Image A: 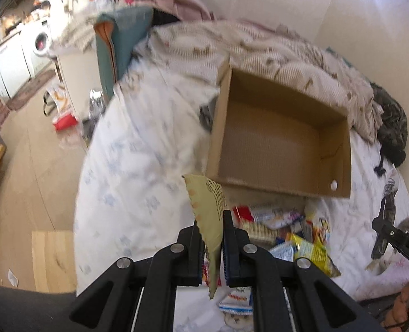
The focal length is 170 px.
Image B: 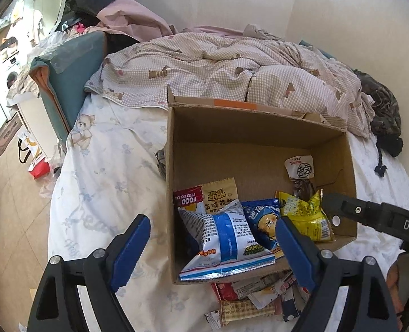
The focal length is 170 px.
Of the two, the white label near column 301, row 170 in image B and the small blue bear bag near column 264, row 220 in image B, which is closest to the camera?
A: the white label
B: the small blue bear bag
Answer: B
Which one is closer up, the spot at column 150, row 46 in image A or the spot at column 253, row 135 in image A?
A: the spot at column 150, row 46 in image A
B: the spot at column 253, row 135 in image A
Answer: B
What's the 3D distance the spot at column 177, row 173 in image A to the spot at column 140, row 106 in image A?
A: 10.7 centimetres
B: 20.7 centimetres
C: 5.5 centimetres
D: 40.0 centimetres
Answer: B
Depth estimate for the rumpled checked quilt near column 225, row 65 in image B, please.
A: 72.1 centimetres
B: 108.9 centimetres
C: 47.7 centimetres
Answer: C
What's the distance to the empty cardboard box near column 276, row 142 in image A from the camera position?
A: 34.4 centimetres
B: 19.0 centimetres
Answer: A
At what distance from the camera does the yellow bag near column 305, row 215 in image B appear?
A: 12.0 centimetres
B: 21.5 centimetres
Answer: B
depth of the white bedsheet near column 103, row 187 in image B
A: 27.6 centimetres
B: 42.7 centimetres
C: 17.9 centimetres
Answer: A
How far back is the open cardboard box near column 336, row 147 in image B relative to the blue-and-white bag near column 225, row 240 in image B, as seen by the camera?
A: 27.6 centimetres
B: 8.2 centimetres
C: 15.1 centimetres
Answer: B
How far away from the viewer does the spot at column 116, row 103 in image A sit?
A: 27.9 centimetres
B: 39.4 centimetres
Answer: B
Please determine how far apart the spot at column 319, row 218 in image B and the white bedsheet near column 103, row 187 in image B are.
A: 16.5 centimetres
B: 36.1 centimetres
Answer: B
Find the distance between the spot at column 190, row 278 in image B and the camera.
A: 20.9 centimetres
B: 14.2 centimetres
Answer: B
